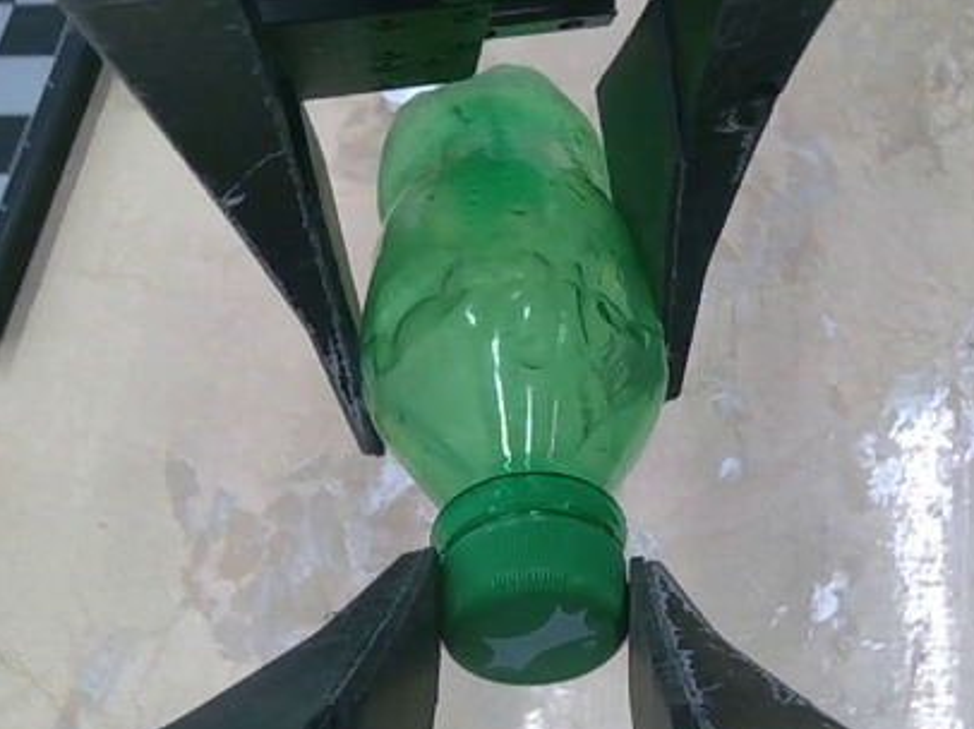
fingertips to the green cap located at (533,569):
1.3 cm.
